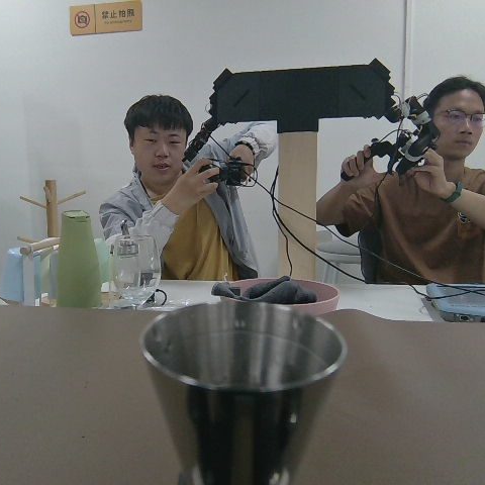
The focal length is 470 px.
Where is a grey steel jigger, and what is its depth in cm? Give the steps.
Location: (222, 408)
Edges: (157, 392), (325, 392)
Span in pixels = 325 - 157 = 168 px
True span ~ 7.7 cm
Distance = focal length * true span / span in pixels = 470 * 7.7 / 168 = 21.5 cm
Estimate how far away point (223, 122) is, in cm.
118.5
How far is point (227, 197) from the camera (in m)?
1.379
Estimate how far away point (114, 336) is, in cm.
53.4
